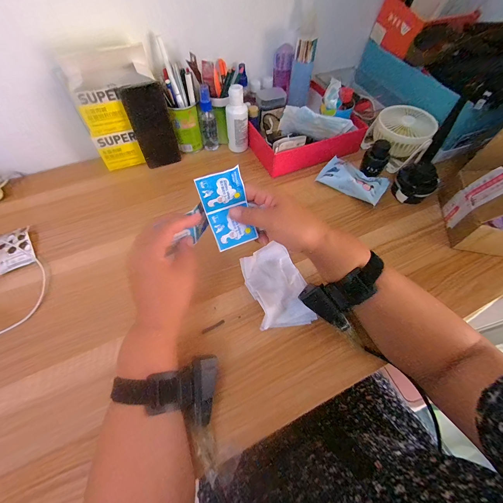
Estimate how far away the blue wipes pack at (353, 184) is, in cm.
49.4
